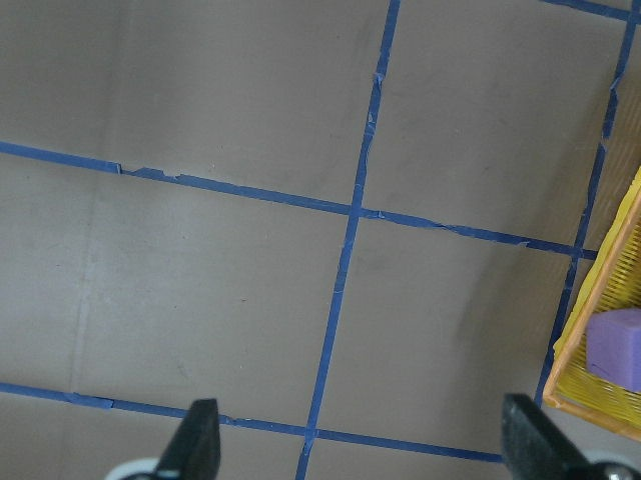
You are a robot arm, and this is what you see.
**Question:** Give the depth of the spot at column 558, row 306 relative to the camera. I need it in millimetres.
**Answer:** about 490 millimetres

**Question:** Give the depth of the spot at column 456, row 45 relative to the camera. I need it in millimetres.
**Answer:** about 450 millimetres

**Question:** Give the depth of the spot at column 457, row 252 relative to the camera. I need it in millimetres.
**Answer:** about 476 millimetres

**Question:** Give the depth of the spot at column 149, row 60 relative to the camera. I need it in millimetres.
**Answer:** about 435 millimetres

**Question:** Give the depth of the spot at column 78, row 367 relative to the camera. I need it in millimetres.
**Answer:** about 468 millimetres

